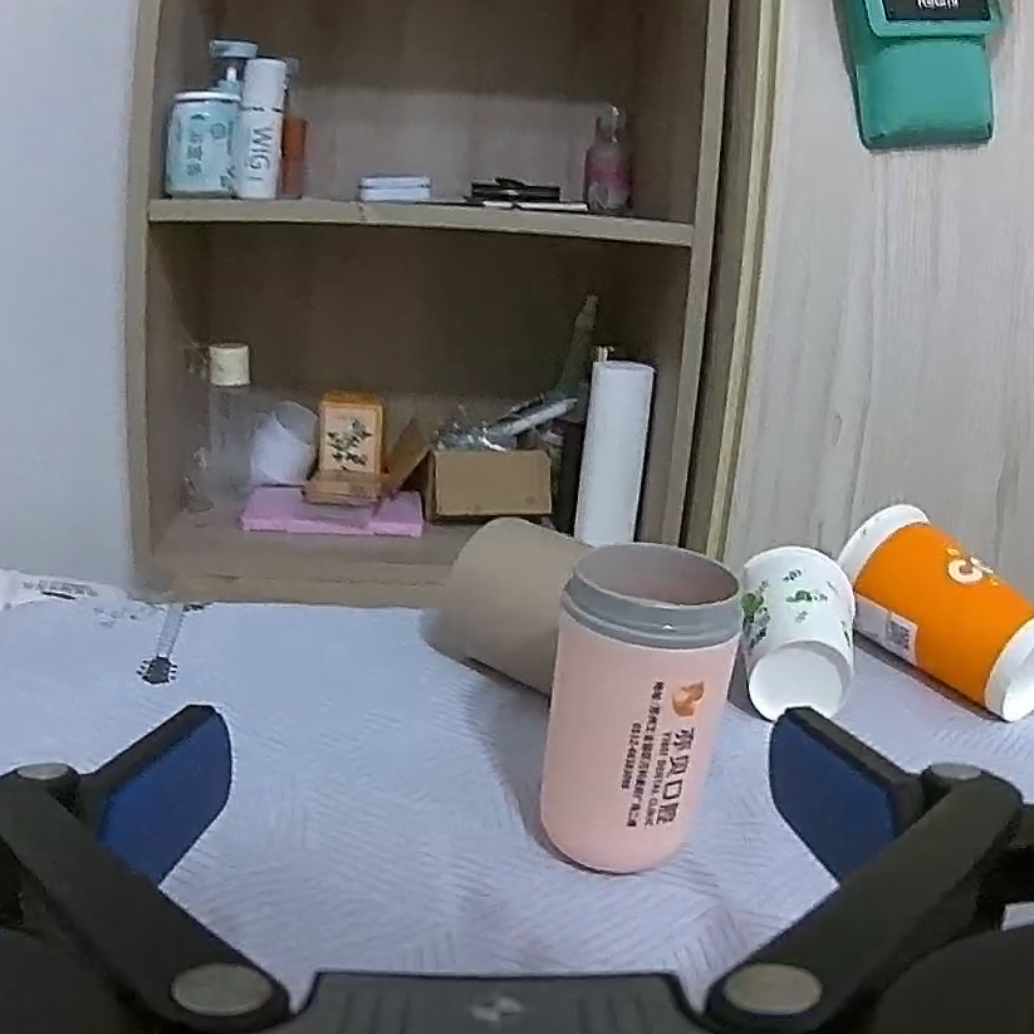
Is it true that the orange cup @ (951,617) is closer to the camera than the pink cup @ (637,718)?
=> no
After a quarter turn to the left, which edge would the orange cup @ (951,617) be closer to, the bottom or top?
=> top
A tight bounding box around the orange cup @ (951,617) must grow to also include the tan cup @ (505,604). Which side edge has to be pushed outward, the left or right one?
=> left
